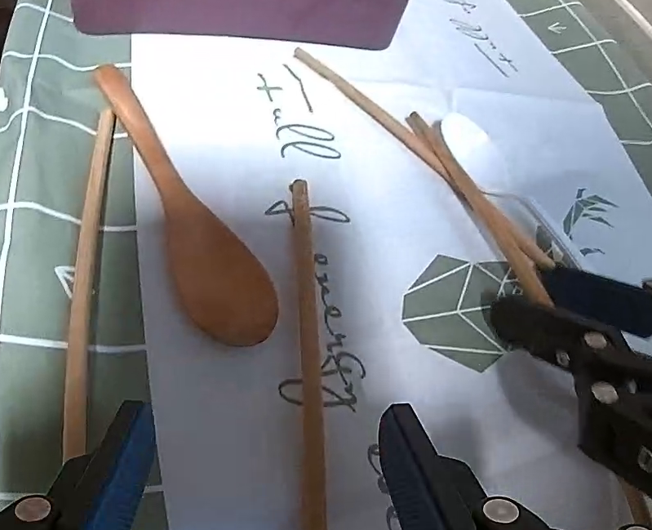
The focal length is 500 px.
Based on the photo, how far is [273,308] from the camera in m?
0.164

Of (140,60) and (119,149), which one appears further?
(140,60)

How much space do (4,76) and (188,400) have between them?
164 millimetres

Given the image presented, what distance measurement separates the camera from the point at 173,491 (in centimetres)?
12.5

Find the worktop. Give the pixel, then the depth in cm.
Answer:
(622,86), 31.9 cm

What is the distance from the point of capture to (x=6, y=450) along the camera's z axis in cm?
11.1

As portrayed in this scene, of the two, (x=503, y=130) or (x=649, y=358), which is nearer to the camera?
(x=649, y=358)

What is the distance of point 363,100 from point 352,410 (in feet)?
0.486

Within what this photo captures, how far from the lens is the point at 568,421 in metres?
0.172

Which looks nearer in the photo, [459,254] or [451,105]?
[459,254]

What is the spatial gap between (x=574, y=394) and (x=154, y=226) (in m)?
0.175

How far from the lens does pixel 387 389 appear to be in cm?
16.4

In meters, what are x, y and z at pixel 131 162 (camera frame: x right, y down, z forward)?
(-0.075, -0.041, 0.184)

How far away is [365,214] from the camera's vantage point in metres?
0.201

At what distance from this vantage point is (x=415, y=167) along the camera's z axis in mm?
223

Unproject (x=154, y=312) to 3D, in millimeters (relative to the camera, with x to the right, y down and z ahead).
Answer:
(-56, 15, 157)

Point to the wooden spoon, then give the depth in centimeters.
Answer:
(214, 249), 17.1 centimeters

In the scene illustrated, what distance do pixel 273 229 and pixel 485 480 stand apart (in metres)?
0.117

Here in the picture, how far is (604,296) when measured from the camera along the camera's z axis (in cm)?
17.6
